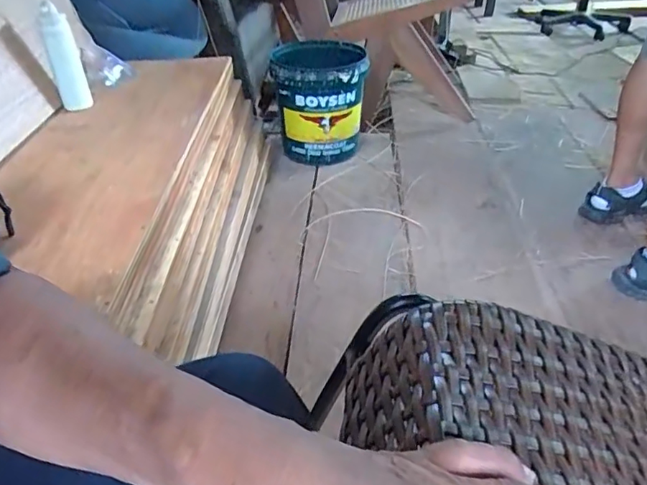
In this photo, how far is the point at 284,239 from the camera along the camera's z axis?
4.716 ft

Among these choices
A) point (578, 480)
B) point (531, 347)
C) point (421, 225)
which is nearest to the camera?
point (578, 480)

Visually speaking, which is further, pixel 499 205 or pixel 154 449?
pixel 499 205

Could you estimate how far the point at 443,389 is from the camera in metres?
0.269

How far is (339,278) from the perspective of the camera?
125.6 centimetres

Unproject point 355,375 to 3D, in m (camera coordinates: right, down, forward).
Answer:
(0.020, 0.085, 0.341)

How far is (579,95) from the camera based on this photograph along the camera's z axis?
2.235 m

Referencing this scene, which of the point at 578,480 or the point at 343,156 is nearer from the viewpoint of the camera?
the point at 578,480

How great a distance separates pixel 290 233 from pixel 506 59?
1687mm

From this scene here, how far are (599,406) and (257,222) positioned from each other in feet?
4.143

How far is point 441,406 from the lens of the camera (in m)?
0.259

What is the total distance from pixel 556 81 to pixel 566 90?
6.5 cm

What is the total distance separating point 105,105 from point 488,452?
4.467ft

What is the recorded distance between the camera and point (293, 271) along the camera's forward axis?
1.391 metres

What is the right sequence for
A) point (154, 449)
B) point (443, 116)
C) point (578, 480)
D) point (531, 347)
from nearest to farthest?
1. point (154, 449)
2. point (578, 480)
3. point (531, 347)
4. point (443, 116)

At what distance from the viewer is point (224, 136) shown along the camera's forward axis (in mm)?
1341

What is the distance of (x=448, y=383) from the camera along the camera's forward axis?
27.3cm

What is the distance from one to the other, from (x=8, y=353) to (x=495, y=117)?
2.022 meters

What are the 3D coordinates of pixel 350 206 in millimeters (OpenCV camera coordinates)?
(75, -102, 1507)

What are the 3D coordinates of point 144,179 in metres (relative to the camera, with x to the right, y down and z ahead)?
(-0.339, -0.121, 1.017)

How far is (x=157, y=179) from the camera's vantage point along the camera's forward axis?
1009 millimetres

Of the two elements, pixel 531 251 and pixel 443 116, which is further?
pixel 443 116

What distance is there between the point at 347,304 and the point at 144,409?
1.047 metres
